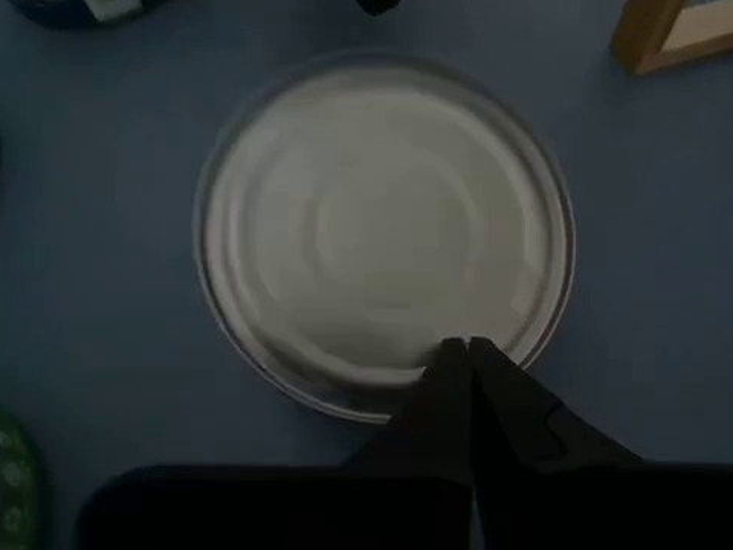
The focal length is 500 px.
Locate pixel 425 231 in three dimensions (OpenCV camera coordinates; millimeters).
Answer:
(16, -11, 131)

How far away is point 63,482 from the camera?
142mm

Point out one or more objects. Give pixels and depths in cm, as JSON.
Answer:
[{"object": "flat round silver-topped tin", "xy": [385, 229], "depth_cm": 13.1}]

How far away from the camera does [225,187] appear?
0.133 meters

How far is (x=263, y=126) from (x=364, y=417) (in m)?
0.078

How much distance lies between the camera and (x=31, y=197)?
0.176 m

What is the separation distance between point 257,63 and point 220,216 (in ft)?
0.287

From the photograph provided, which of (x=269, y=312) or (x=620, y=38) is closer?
(x=269, y=312)

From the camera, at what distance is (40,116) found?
0.189 metres

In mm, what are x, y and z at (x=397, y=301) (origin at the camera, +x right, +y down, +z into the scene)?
(8, 7, 128)

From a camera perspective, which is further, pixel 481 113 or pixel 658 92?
pixel 658 92

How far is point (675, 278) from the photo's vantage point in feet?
0.485

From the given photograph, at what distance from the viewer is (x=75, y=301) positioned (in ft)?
0.528

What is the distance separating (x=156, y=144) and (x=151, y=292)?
0.182 feet

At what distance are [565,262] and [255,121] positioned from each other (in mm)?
90

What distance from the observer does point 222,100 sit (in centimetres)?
18.6

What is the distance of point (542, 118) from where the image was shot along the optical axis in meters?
0.174
